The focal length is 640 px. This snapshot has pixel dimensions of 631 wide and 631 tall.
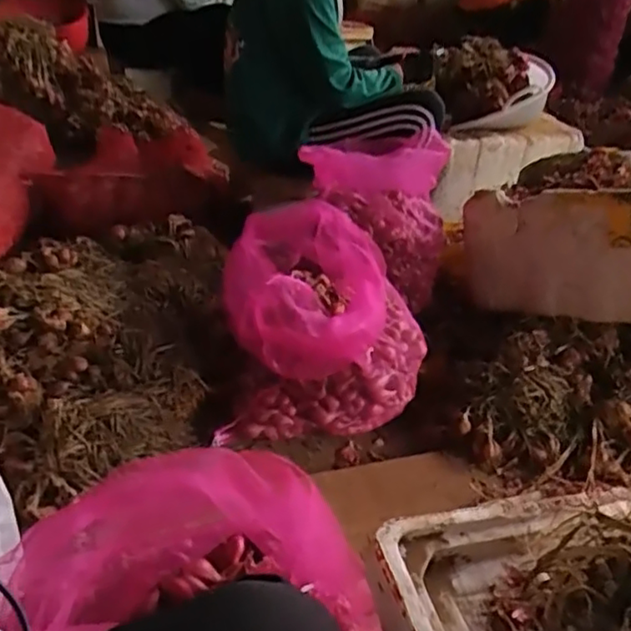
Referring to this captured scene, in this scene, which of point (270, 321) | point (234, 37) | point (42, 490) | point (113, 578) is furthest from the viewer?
point (234, 37)

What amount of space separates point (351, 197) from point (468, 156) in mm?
630

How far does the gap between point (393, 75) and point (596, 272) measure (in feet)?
2.381

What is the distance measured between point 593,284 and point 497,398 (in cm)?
35.9

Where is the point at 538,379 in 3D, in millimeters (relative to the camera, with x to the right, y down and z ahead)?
(402, 115, 1135)

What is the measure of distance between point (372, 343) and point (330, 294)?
172 mm

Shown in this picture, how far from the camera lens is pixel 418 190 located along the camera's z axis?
1.435m

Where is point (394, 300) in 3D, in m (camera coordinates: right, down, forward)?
(0.147, -0.027, 1.183)

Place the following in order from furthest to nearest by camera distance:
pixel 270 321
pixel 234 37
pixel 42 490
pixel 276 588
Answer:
pixel 234 37 → pixel 270 321 → pixel 42 490 → pixel 276 588

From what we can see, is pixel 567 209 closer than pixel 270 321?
No

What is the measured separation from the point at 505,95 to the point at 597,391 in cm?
109.2

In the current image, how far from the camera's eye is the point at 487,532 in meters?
0.501

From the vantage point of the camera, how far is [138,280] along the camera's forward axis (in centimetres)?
128.9

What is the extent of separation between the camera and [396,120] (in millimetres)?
1511

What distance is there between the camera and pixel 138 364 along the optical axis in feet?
3.614

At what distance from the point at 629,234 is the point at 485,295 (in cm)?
31.0

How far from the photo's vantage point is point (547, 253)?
1.300 meters

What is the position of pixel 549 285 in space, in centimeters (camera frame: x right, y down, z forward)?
(48.8, -6.3, 131.8)

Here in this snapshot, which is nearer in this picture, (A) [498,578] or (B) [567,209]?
(A) [498,578]

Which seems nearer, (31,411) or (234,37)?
(31,411)

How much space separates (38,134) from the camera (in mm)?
1592

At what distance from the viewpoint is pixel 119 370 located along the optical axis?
1.088 meters

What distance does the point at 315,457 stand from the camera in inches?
44.36
